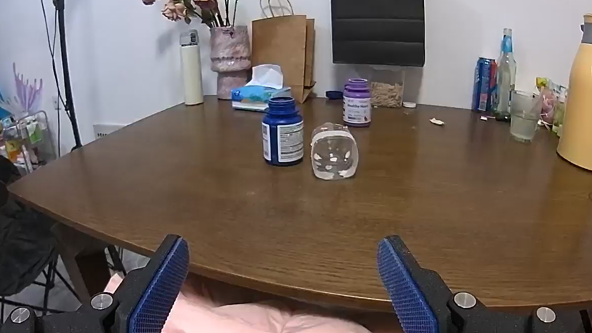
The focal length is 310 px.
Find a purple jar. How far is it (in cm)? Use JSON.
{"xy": [356, 90], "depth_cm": 64.2}
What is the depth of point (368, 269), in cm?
26.1
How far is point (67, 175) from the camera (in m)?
0.470
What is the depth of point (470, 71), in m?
0.806
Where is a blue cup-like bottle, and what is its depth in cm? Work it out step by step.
Location: (283, 127)
Opposite edges: (282, 96), (282, 165)
Size in the image = 165 − 96 = 69 px
Actual size ≈ 10.4 cm
Distance = focal length × actual size ÷ size in the image = 310 × 10.4 ÷ 69 = 46.7 cm
